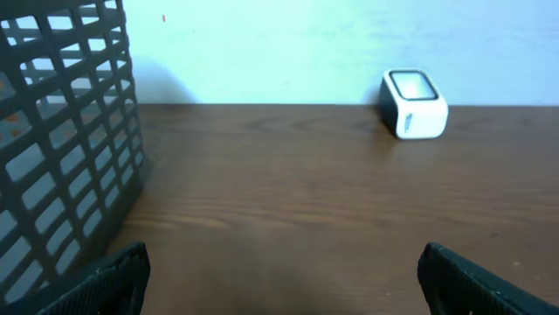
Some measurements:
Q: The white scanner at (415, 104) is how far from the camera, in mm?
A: Roughly 448 millimeters.
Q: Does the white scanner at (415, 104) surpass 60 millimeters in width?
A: Yes.
